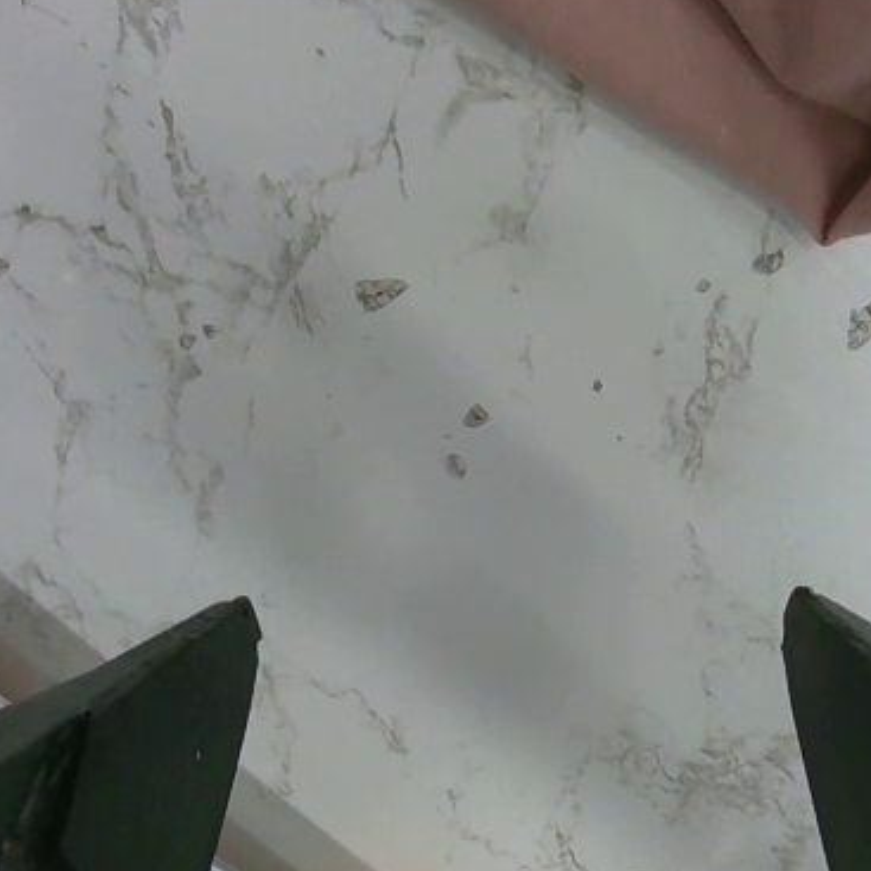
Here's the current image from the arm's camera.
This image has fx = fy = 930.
Q: Compute the lateral displacement of the cloth at pixel [857, 70] from the center of the fingertips. Use a full sentence.
A: To be in line with the cloth at pixel [857, 70], the fingertips should slide 0.06 metres right.
Q: how far ahead along the gripper direction is the cloth at pixel [857, 70]
Use a full sentence.
A: Along the gripper's pointing direction, the cloth at pixel [857, 70] lies ahead of the fingertips by 0.08 metres.
